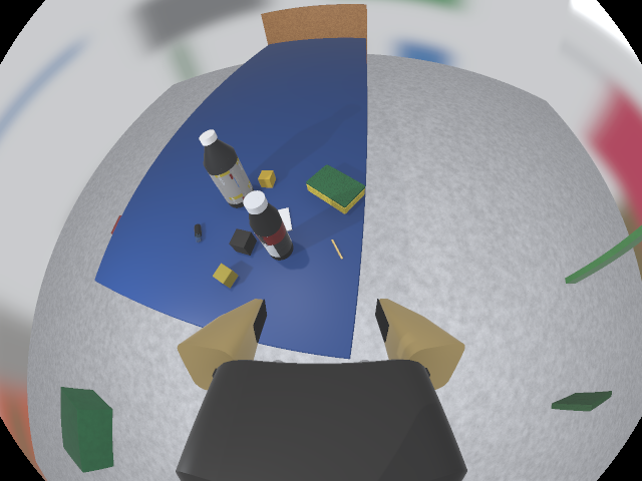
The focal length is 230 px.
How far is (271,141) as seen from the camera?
566 mm

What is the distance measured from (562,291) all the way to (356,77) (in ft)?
6.870

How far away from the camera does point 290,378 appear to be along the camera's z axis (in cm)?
6.7

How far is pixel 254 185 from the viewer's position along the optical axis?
1.617ft

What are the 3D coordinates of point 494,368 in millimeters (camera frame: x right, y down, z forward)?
(1049, 775, 943)

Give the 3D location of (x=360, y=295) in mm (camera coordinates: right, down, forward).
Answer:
(228, 315, 1274)

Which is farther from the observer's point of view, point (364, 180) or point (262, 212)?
point (364, 180)

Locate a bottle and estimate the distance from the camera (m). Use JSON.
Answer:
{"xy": [268, 225], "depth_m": 0.307}

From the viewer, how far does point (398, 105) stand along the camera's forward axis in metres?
2.186

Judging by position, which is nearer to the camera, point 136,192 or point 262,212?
point 262,212

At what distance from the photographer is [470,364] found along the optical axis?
0.989 m

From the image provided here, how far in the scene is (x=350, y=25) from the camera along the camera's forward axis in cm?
105.4

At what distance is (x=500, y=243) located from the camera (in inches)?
51.77

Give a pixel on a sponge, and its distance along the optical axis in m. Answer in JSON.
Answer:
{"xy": [336, 188], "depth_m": 0.429}

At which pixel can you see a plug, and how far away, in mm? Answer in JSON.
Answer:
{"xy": [198, 232], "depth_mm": 431}

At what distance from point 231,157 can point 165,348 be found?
151.6cm

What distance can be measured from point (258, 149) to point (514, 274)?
68.03 inches

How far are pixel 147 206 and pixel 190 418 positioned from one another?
52.85 inches

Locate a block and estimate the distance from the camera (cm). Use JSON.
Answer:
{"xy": [225, 276], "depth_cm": 36.3}

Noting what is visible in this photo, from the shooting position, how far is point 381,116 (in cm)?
208.2

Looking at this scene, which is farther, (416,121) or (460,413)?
(416,121)
